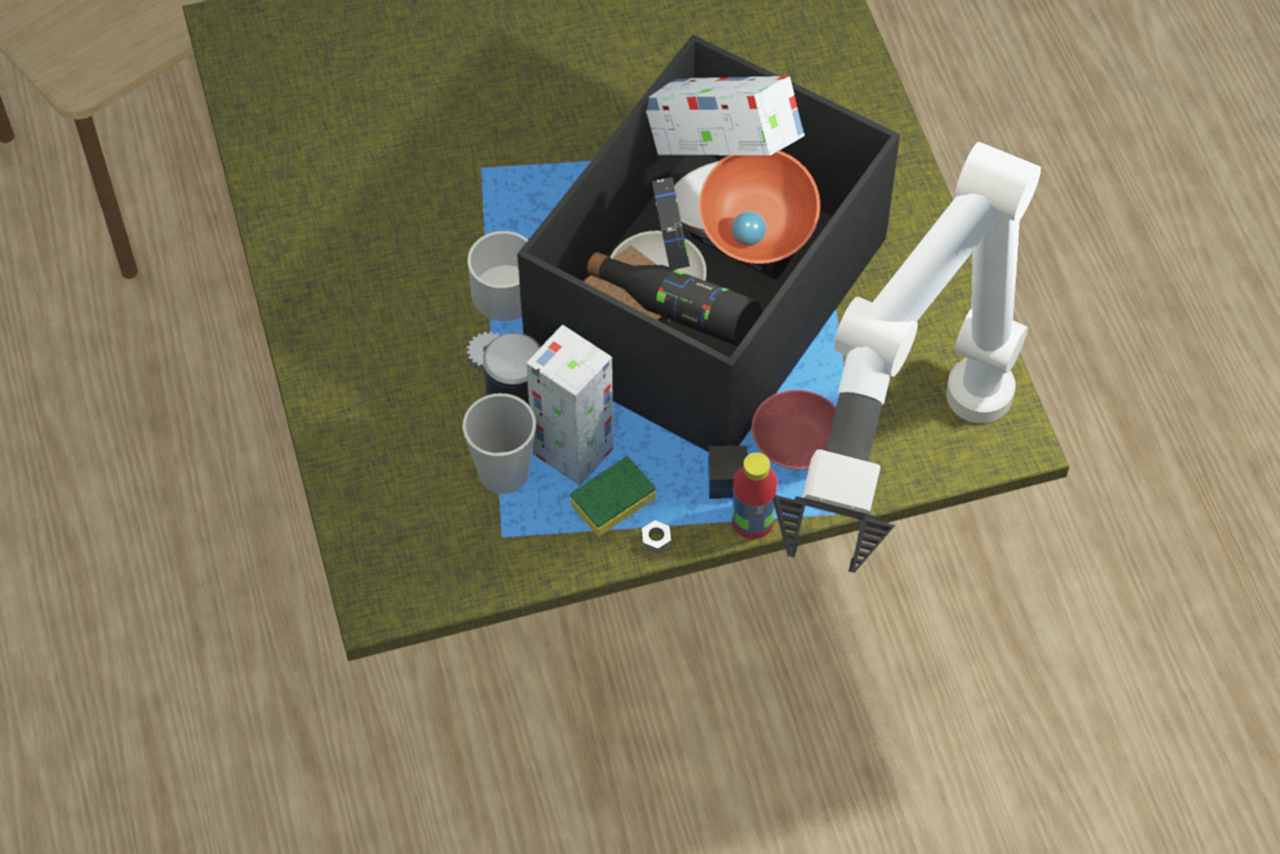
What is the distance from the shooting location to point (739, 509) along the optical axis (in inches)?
119.50

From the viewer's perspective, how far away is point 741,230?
3.09 metres

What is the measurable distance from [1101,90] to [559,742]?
156.7 centimetres

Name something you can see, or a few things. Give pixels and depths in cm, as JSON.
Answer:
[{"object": "sponge", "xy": [612, 496], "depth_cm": 308.1}, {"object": "cube", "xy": [724, 469], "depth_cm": 307.9}]

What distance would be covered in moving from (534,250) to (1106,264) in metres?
1.55

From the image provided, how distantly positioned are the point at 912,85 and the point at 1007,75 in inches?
6.75

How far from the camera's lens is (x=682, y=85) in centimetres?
316.7

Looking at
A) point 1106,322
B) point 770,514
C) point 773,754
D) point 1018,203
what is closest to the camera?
point 1018,203

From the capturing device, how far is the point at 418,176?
11.058ft

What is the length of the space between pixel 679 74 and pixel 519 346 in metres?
0.42

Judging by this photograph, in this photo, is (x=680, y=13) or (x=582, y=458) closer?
(x=582, y=458)

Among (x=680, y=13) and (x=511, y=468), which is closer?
(x=511, y=468)

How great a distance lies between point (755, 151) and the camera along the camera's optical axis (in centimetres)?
307.1

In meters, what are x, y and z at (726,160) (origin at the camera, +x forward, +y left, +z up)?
(3.109, -0.106, 0.326)

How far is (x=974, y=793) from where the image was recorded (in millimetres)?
3802

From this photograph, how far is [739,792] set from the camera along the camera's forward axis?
380.4 centimetres

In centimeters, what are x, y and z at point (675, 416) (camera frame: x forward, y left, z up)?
(312.3, -4.4, 1.3)

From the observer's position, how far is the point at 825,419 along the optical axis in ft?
10.36
